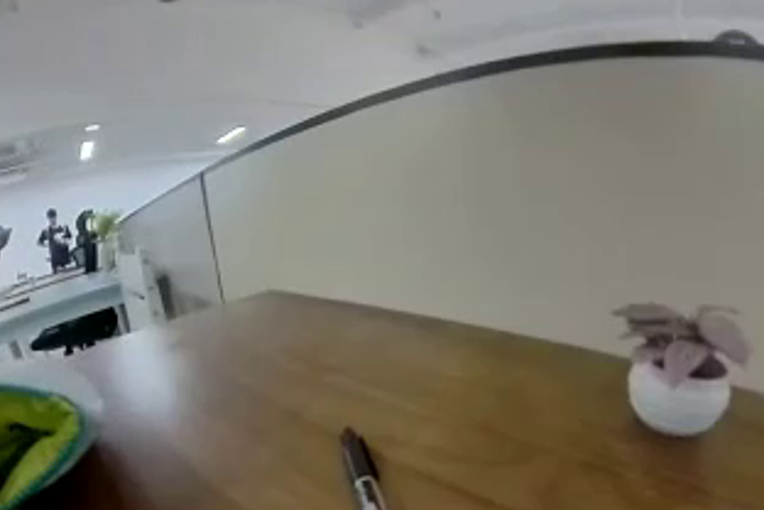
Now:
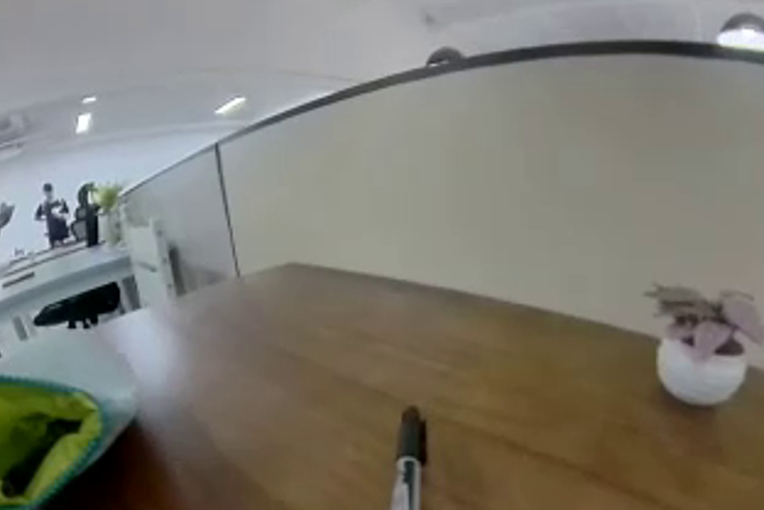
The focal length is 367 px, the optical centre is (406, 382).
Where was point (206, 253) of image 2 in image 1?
[194, 280]
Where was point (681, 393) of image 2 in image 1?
[657, 423]
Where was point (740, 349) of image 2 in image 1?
[722, 370]
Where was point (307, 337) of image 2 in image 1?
[270, 366]
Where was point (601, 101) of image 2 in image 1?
[567, 114]
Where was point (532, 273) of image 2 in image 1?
[505, 296]
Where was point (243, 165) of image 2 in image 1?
[228, 191]
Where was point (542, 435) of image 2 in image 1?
[494, 472]
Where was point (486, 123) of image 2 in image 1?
[453, 144]
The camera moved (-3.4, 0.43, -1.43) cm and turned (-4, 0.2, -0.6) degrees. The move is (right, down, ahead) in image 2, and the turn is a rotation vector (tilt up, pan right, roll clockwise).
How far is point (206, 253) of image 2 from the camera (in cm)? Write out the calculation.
Same point in image 1: (194, 280)
Lens distortion: too large to triangulate
Depth ≈ 94.8 cm
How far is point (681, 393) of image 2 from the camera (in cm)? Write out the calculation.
Same point in image 1: (657, 423)
Lens distortion: too large to triangulate
Depth ≈ 21.7 cm
